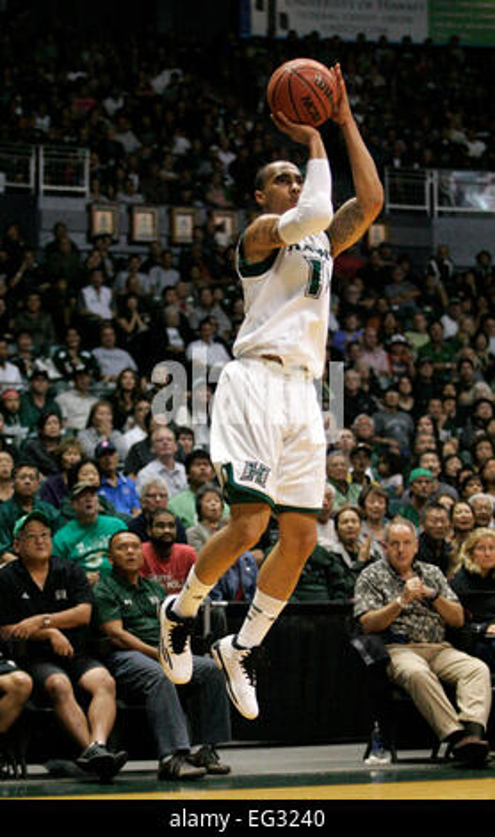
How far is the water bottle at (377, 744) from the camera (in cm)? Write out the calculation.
Endpoints: (377, 721), (365, 764)
True size ≈ 30.3 cm
Apparent size = √((377 - 365)² + (764 - 721)²) = 45 px
Focal length ≈ 1270 px
Depth = focal length × true size / apparent size = 1270 × 30.3 / 45 = 855.1 cm
